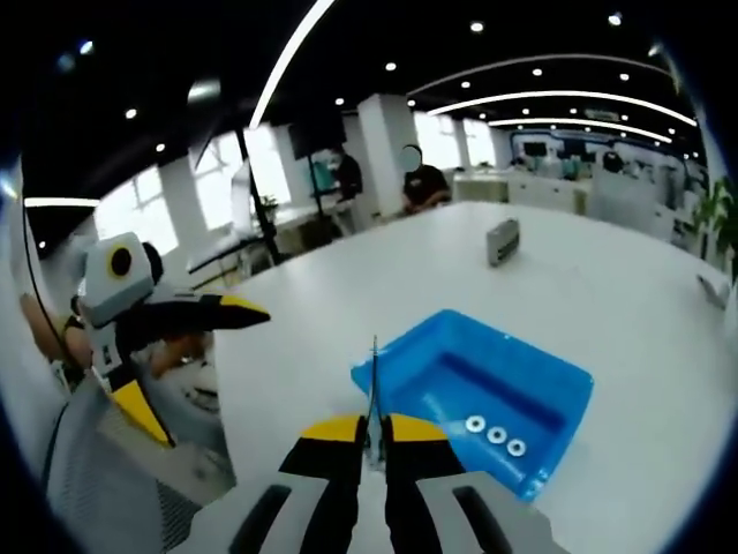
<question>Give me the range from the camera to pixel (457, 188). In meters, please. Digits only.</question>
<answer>2.744</answer>
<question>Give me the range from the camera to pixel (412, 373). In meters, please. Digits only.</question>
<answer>0.235</answer>
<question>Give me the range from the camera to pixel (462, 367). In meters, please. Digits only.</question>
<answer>0.230</answer>
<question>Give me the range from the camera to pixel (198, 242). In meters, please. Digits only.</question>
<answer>3.127</answer>
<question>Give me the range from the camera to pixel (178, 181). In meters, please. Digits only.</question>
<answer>2.625</answer>
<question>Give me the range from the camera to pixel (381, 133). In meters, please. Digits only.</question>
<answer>3.256</answer>
